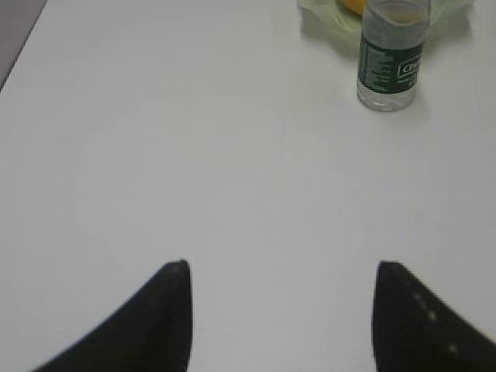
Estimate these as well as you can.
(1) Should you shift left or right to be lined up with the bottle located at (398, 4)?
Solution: I'd say right.
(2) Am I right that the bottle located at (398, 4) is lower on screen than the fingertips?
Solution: No.
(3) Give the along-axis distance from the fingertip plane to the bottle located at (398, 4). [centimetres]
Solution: Around 34.3 centimetres to go.
